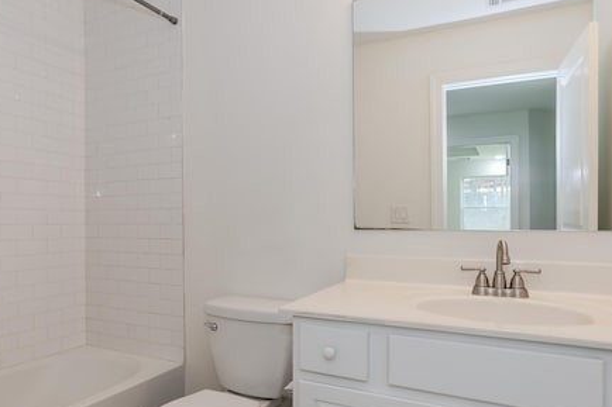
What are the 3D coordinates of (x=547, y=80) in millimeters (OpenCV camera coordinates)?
(805, -408, 1457)

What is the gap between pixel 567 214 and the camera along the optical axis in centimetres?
142

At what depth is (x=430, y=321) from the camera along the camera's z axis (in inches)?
42.5

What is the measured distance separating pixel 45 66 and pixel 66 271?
110 centimetres

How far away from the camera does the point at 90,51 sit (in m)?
2.41

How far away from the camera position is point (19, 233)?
2090 millimetres

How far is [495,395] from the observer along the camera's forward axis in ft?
3.30

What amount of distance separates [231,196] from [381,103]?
0.79 metres

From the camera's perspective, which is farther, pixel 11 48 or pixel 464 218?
pixel 11 48

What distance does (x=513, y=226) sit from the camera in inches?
58.4

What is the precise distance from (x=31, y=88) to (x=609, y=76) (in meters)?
2.50

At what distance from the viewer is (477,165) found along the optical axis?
60.8 inches

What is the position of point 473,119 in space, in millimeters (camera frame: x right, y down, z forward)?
(599, -303, 1559)

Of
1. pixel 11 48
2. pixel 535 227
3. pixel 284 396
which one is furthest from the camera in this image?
pixel 11 48

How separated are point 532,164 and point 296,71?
3.22ft

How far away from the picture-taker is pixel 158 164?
2171 millimetres

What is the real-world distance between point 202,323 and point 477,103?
1.55 meters

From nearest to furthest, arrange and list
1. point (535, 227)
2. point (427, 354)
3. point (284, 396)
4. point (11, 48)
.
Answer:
point (427, 354) < point (535, 227) < point (284, 396) < point (11, 48)

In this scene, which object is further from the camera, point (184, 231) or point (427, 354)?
point (184, 231)

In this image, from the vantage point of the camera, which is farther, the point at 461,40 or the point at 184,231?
the point at 184,231

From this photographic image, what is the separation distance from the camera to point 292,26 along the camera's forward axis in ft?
6.05

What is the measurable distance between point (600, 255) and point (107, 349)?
2.31 m

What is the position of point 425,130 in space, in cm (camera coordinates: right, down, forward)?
(45, -28, 163)
